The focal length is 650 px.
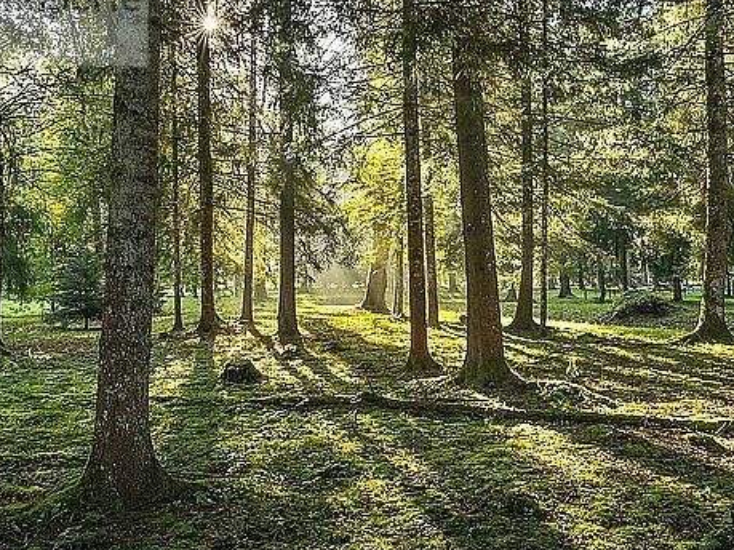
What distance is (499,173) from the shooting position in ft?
51.8

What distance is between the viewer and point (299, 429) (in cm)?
732

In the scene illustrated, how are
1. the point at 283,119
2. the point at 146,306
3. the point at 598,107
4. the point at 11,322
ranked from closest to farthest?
the point at 146,306 → the point at 283,119 → the point at 598,107 → the point at 11,322

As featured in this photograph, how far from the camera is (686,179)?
16.7 metres

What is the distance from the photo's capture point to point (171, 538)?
422 centimetres

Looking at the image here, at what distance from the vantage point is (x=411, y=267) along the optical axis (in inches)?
413

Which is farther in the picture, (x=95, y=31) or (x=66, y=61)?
(x=66, y=61)

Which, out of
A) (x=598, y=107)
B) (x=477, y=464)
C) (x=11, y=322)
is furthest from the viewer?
(x=11, y=322)

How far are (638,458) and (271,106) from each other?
848 cm

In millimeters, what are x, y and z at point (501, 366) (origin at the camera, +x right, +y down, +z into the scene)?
(1947, 1330, 9325)

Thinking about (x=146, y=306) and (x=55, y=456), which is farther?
(x=55, y=456)

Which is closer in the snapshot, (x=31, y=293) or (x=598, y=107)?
(x=598, y=107)

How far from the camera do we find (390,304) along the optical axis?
3418 centimetres

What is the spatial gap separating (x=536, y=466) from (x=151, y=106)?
4.32 meters

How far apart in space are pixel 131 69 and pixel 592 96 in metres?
6.90

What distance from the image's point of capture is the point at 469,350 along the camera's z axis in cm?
958

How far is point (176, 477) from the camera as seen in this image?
5503 mm

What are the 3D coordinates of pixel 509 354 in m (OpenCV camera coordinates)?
(2.89, 1.60, 13.03)

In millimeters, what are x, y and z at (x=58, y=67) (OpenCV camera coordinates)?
(-6012, -4041, 12771)

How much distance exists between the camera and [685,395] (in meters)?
8.66

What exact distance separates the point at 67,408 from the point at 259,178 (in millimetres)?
9707

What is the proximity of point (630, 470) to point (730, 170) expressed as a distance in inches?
526

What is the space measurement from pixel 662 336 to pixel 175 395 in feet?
40.4
